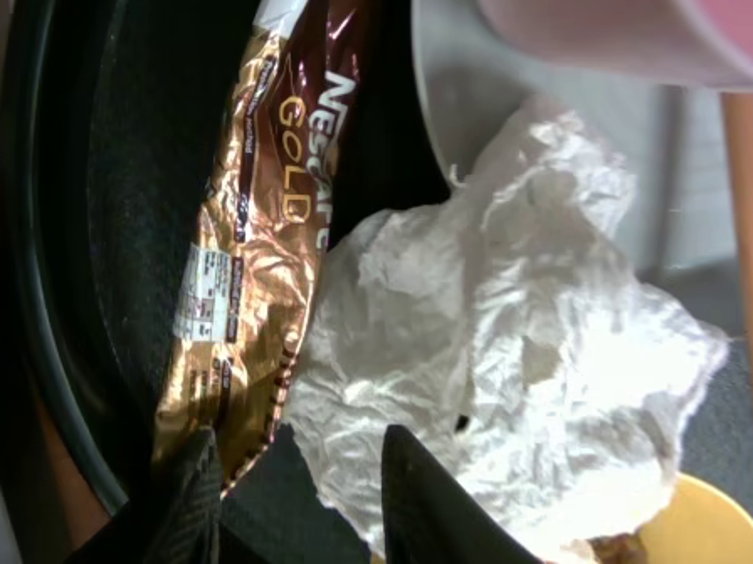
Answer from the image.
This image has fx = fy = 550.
Which sideways nudge to the gold-brown wrapper @ (264, 212) is the risky one with the pink cup @ (716, 24) nearby, left or right from the camera's view? right
Making a collage where they overlap and the real depth order is kept, which of the pink cup @ (716, 24) or the gold-brown wrapper @ (264, 212) goes behind? the gold-brown wrapper
Moving the pink cup @ (716, 24) and the gold-brown wrapper @ (264, 212) only sideways so that one eclipses the other as seen from the camera, which gets eclipsed, the pink cup @ (716, 24) or the gold-brown wrapper @ (264, 212)? the gold-brown wrapper
Sweeping a vertical line from the image's left edge toward its right, would it reach the pink cup @ (716, 24) before the gold-brown wrapper @ (264, 212)? no
